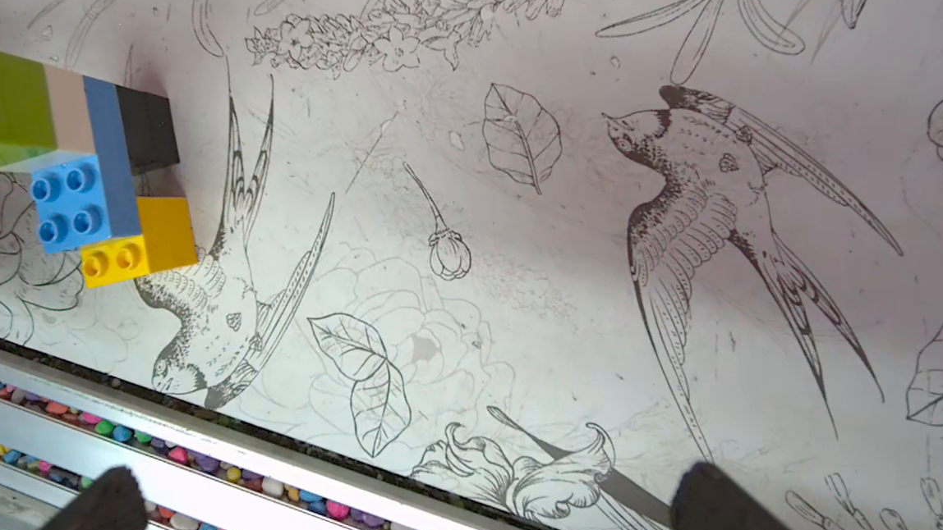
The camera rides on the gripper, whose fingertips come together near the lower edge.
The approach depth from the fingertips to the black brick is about 18.2 cm.
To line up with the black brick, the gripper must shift left.
